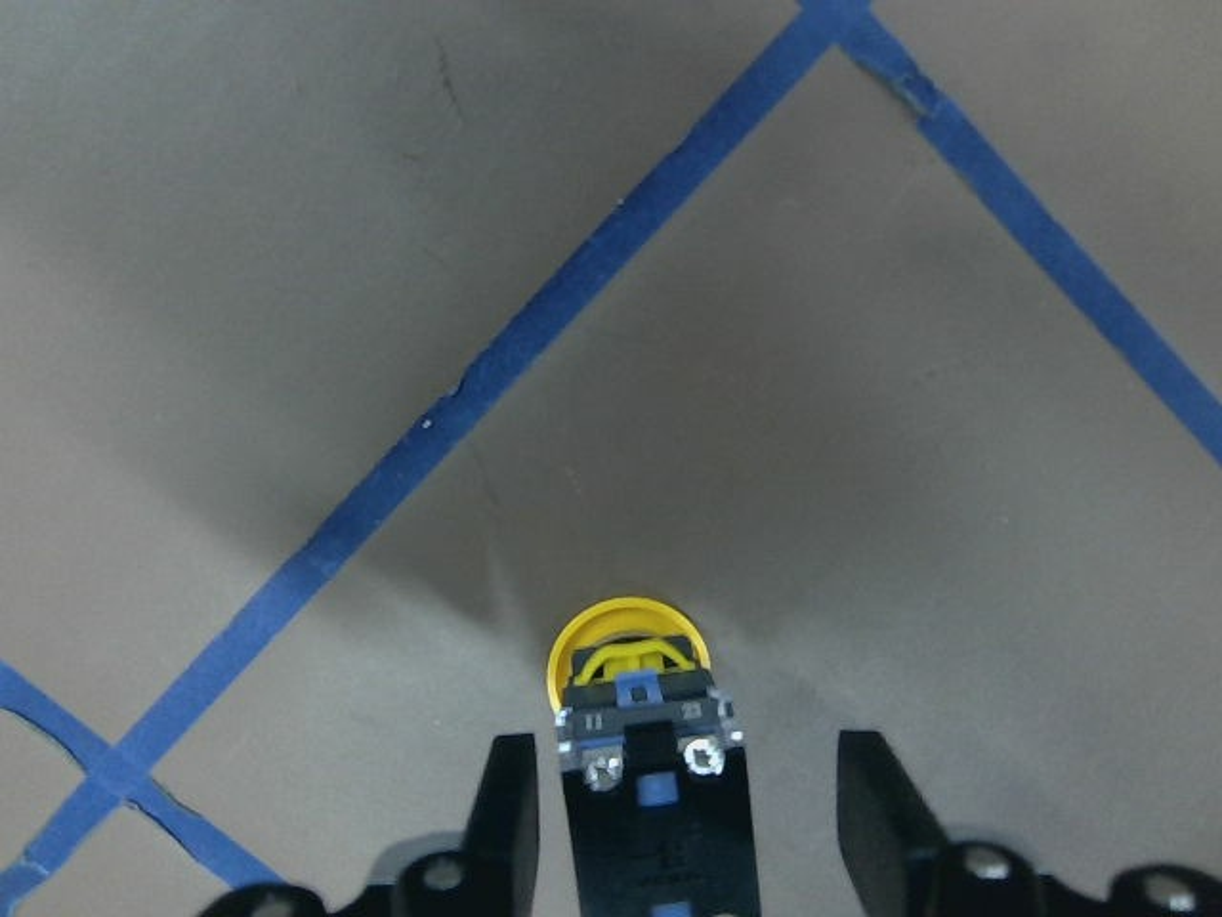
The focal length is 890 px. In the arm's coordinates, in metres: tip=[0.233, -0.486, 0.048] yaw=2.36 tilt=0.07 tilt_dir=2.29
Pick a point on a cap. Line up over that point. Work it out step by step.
Cap: pixel (623, 640)
Spot straight below the gripper: (685, 779)
Error right in the image ≈ -0.008 m
Error up in the image ≈ 0.016 m
Image right, in the arm's axes = (cos(yaw), sin(yaw)) = (cos(2.36), sin(2.36)) = (-0.710, 0.704)
Image up, in the arm's axes = (-sin(yaw), cos(yaw)) = (-0.704, -0.710)
Move = error right × image right + error up × image up = -0.008 × (-0.710, 0.704) + 0.016 × (-0.704, -0.710) = (-0.006, -0.017) m
Target = tip + move = (0.233, -0.486) + (-0.006, -0.017) = (0.227, -0.503) m
Length of the move = √((-0.006)² + (-0.017)²) = 0.018 m
Lined up before the move (within 0.02 m)? 0.018 < 0.02, so yes
